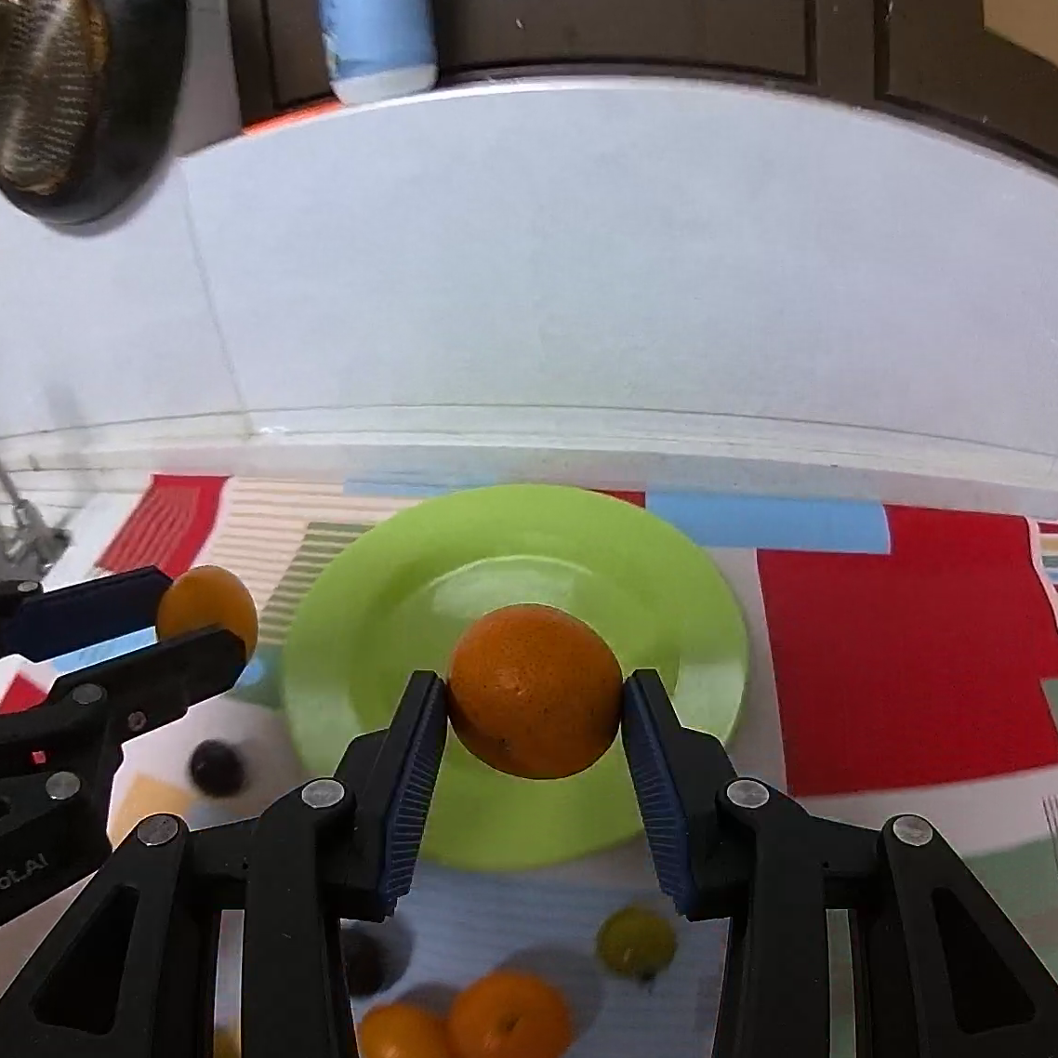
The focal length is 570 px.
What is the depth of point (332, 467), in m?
0.36
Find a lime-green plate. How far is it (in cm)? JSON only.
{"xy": [393, 603], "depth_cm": 28.9}
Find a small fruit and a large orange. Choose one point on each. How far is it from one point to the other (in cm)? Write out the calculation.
Small fruit: at (507, 1023), depth ~ 12.3 cm
Large orange: at (533, 679), depth ~ 11.2 cm
Difference across the image ~ 11.7 cm
Depth difference = 12.3 - 11.2 = 1.1 cm
Distance = sqrt(difference across the image**2 + depth difference**2) = sqrt(11.7**2 + 1.1**2) = 11.8 cm
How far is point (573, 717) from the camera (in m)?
0.11
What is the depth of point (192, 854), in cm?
6.2
